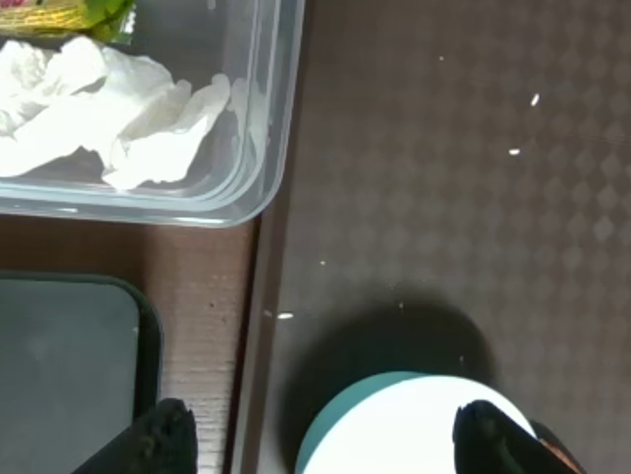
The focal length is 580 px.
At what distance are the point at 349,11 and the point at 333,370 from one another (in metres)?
0.175

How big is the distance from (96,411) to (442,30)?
245 mm

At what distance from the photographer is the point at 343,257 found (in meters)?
0.281

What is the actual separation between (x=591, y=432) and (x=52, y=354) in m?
0.287

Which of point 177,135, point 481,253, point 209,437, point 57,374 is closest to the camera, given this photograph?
point 177,135

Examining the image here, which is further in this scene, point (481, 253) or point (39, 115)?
point (481, 253)

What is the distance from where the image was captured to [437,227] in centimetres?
29.3

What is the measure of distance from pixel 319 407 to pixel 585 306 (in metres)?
0.160

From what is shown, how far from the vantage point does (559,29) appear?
30.4 cm

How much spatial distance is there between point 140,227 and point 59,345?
6.2 centimetres

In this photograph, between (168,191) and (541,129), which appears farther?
(541,129)

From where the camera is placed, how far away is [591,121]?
313 mm

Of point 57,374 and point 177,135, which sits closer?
point 177,135

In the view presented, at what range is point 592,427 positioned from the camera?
12.78 inches

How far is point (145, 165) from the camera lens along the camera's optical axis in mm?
220

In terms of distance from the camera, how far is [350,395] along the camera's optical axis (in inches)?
10.71

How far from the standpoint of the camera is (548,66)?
0.998 feet

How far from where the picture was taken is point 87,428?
25.6 centimetres

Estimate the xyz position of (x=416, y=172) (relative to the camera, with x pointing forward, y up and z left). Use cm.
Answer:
(28.8, 3.3, -5.1)

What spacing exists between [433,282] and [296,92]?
117mm

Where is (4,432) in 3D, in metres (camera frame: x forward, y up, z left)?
(0.247, -0.084, 0.133)

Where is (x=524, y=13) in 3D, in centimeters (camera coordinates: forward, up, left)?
(29.9, 11.8, -11.0)

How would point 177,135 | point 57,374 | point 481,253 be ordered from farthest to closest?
point 481,253 > point 57,374 > point 177,135
